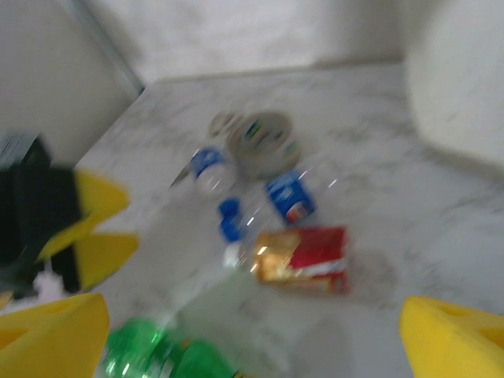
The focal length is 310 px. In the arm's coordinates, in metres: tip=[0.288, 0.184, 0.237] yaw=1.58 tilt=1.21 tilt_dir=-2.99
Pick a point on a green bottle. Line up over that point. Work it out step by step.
Green bottle: at (142, 350)
Going straight down, the gripper lands: below the picture
Gap right in the picture ~ -0.172 m
Gap up in the picture ~ 0.050 m
Picture right, in the arm's axes = (cos(yaw), sin(yaw)) = (cos(1.58), sin(1.58)) = (-0.009, 1.000)
Picture up, in the arm's axes = (-sin(yaw), cos(yaw)) = (-1.000, -0.009)
Move = gap right * picture right + gap up * picture up = -0.172 * (-0.009, 1.000) + 0.050 * (-1.000, -0.009) = (-0.048, -0.172) m
Goal = tip + move = (0.288, 0.184) + (-0.048, -0.172) = (0.240, 0.012) m
Distance to move = sqrt((-0.048)**2 + (-0.172)**2) = 0.179 m
Lined up before moving (within 0.02 m)? 0.179 >= 0.02, so no
